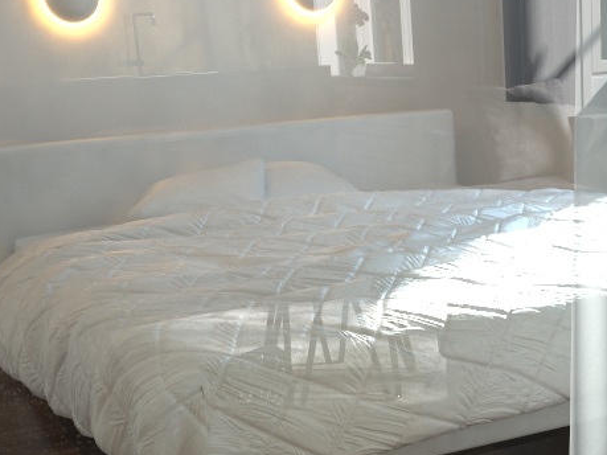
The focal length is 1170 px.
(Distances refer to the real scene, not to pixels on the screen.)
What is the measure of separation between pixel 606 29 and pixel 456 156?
0.32 metres

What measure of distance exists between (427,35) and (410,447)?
0.61 m

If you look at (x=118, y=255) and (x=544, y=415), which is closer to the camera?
(x=118, y=255)

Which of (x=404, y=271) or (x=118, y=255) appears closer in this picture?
(x=118, y=255)

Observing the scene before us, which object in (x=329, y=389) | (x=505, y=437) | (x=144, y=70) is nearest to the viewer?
(x=144, y=70)

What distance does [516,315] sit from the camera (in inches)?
71.6

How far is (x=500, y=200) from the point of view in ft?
5.85

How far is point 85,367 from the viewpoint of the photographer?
5.22 ft

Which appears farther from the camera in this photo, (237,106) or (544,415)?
(544,415)

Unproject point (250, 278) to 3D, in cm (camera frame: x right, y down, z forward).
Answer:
(-7, 7, 166)

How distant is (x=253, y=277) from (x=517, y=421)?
511 millimetres

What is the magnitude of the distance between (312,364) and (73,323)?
1.13 ft

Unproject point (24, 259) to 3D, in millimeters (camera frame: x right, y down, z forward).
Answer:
(-351, 45, 1549)

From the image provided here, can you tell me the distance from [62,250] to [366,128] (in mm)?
451

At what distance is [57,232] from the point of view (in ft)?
5.12

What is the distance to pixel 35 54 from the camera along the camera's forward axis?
1.53m

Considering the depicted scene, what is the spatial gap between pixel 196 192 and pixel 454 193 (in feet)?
1.28

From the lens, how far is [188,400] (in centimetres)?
165

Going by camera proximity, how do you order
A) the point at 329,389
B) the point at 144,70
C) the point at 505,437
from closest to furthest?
the point at 144,70
the point at 329,389
the point at 505,437

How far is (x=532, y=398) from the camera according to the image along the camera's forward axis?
72.8 inches

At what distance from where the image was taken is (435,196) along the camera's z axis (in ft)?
5.72

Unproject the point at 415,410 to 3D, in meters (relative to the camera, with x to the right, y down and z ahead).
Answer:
(0.17, 0.28, 1.78)

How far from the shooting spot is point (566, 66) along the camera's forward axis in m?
1.79
